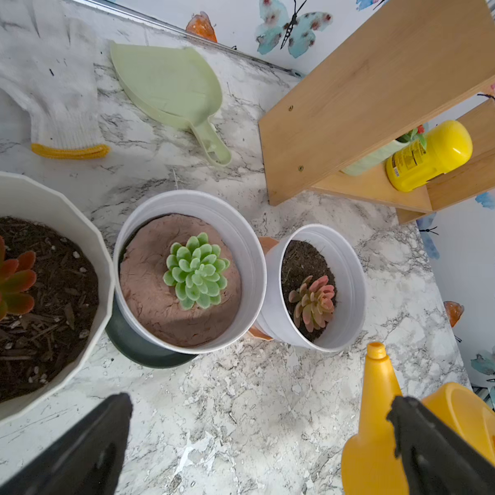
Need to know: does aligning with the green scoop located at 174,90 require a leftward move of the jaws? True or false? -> True.
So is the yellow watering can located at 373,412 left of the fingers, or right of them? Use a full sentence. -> The side of the gripper that the yellow watering can located at 373,412 is on is the right.
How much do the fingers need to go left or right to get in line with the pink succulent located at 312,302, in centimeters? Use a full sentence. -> Laterally, the pink succulent located at 312,302 lies away from the gripper tips by 5.8 cm to the right.
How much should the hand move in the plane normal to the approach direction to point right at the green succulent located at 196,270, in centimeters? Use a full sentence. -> Aligning the claw with the green succulent located at 196,270 in the gripper's own frame takes 5.3 cm to the left and 2.9 cm down.
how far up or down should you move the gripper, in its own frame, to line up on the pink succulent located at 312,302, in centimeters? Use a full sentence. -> The TCP, moving up or down in the gripper's own frame to center on the pink succulent located at 312,302, needs to go 9.9 cm down.
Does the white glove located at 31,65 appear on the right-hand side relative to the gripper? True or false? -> False.
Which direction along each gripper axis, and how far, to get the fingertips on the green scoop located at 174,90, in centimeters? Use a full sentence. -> Using the gripper's own axes, the move from the fingertips to the green scoop located at 174,90 is 12.4 cm to the left, 10.3 cm up and 39.5 cm forward.
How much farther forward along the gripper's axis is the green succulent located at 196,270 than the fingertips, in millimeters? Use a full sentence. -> Along where the gripper points, the separation between its tips and the green succulent located at 196,270 is 138 mm.
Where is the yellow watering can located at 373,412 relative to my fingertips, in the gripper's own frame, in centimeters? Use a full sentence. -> The fingertips will meet the yellow watering can located at 373,412 after a gripper-frame move of 9.4 cm to the right, 12.8 cm down and 8.8 cm forward.
